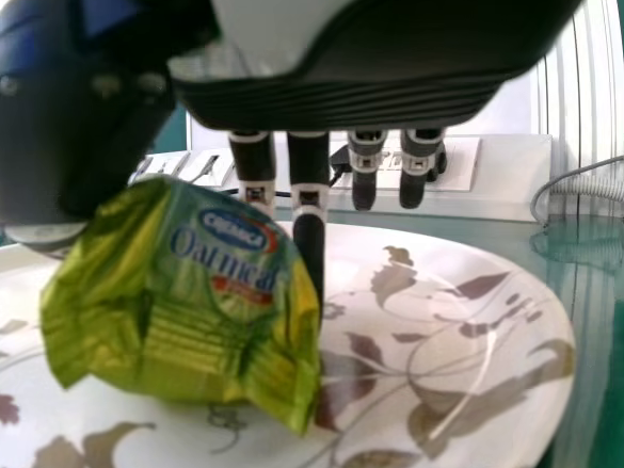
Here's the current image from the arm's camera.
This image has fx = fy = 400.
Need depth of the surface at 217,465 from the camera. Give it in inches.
2.6 in.
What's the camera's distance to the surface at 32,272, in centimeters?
20.3 cm.
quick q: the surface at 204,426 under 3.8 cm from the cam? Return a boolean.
False
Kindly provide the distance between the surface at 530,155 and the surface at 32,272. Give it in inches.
18.8 in.
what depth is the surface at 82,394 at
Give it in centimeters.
8.6 cm.
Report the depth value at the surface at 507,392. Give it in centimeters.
7.1 cm.
